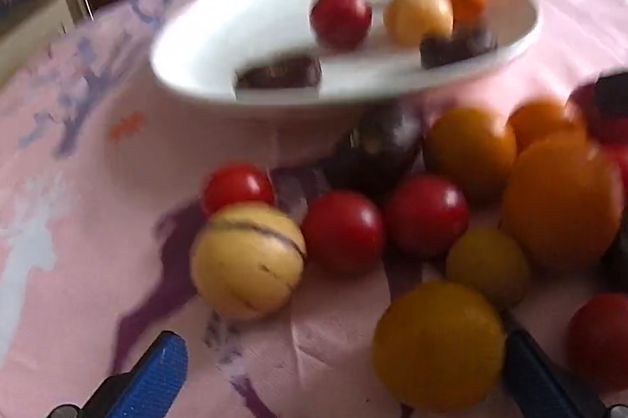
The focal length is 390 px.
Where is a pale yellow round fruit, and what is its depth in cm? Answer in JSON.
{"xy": [246, 260], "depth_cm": 11.1}
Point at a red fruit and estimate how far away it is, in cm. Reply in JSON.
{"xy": [343, 224], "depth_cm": 12.6}
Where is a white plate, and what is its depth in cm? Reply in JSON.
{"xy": [256, 17], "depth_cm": 27.5}
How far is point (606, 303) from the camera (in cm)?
9.7
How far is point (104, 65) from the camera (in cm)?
31.4
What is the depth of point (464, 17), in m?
0.219
